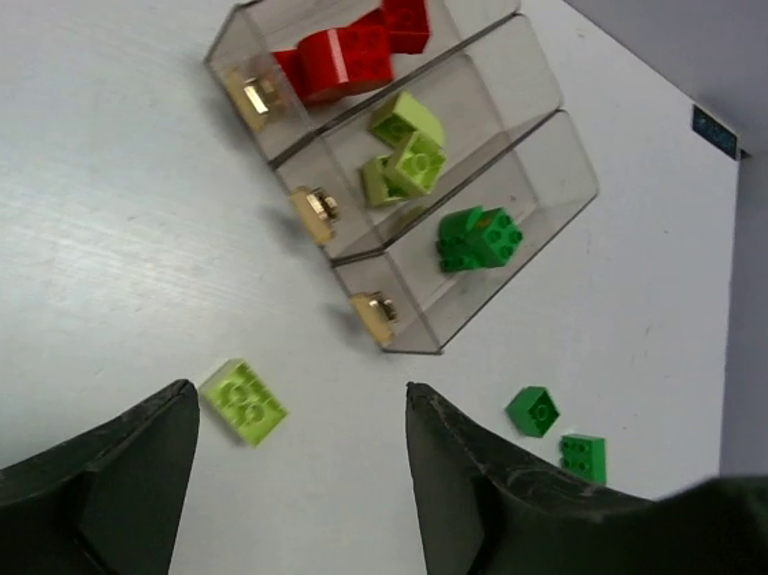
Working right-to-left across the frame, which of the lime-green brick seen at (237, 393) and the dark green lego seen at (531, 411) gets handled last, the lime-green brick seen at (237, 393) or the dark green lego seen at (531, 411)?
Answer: the lime-green brick
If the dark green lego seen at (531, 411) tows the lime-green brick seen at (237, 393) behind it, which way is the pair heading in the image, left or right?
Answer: right
